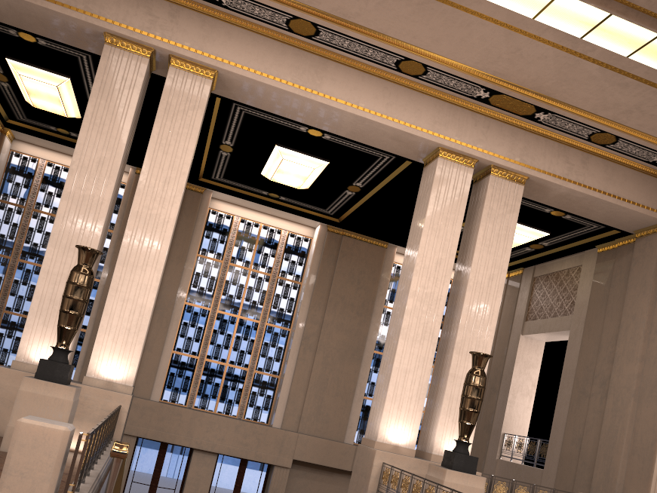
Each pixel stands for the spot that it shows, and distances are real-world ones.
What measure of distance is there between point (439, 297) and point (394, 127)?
3.01 metres

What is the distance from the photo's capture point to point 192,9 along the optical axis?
441 inches

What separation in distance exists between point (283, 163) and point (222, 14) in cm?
382

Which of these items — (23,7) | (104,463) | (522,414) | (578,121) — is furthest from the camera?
(522,414)

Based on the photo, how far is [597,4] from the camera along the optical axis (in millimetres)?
9200

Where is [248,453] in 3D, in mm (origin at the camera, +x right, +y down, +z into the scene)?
(-2036, 5234, 16360)

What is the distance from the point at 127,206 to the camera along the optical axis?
56.2 feet

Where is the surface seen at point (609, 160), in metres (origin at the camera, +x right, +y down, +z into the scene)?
(5.26, -1.59, 12.75)

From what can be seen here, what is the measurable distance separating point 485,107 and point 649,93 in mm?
2636

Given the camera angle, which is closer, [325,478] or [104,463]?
[104,463]

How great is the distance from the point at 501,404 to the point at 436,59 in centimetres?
953

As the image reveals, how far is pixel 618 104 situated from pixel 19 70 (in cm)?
1083

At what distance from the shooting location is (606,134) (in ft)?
39.7

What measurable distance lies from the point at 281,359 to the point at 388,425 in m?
7.48

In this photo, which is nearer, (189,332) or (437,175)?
(437,175)

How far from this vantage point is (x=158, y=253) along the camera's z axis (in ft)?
34.5

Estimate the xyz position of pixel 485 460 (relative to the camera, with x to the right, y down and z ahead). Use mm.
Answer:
(4110, 5580, 16798)

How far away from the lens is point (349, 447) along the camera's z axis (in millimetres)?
17048

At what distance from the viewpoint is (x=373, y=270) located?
18.5 m

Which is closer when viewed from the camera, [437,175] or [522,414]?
[437,175]

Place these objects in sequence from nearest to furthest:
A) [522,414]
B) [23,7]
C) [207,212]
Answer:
[23,7] < [522,414] < [207,212]

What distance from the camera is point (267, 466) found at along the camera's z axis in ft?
55.7

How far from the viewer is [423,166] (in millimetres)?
13069
